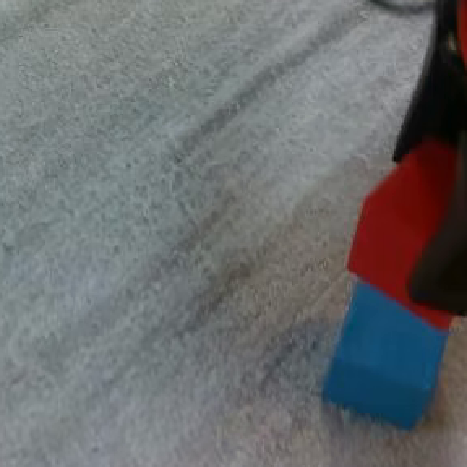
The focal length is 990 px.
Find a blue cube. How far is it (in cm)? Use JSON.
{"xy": [386, 364], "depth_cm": 36.4}
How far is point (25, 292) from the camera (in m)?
0.415
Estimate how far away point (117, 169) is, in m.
0.448
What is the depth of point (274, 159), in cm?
44.4
